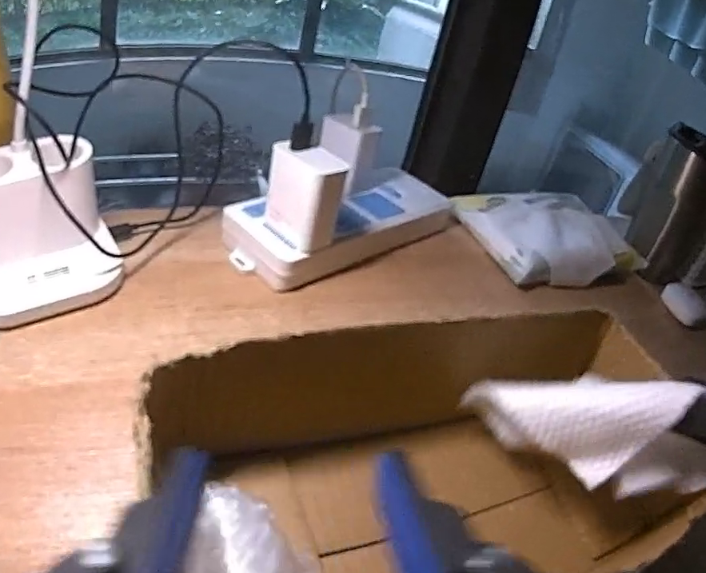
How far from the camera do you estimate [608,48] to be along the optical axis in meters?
1.778

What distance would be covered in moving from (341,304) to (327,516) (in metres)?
0.152

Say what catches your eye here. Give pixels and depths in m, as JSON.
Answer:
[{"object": "white textured cloth", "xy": [595, 425], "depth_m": 0.193}, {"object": "shallow cardboard box", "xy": [371, 377], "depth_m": 0.213}]

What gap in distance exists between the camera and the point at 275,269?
30.7cm

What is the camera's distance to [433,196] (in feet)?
1.378

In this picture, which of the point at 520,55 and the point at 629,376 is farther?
the point at 520,55

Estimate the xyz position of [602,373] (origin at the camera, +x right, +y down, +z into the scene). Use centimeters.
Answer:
(15.7, 4.9, 27.4)

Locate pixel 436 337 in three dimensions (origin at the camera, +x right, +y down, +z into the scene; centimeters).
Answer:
(3.7, 2.2, 21.6)

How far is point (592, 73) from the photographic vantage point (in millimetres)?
1901

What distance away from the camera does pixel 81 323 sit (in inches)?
9.80

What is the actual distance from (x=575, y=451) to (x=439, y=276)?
0.647 feet

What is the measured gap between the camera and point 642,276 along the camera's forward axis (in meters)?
0.473

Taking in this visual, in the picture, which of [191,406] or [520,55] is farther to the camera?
[520,55]

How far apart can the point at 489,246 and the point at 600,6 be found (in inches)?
82.04

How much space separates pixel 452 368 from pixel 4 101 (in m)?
0.305

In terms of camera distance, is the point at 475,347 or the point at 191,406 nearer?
the point at 191,406

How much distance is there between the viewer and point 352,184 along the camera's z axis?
37.6cm

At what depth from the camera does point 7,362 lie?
0.695 ft
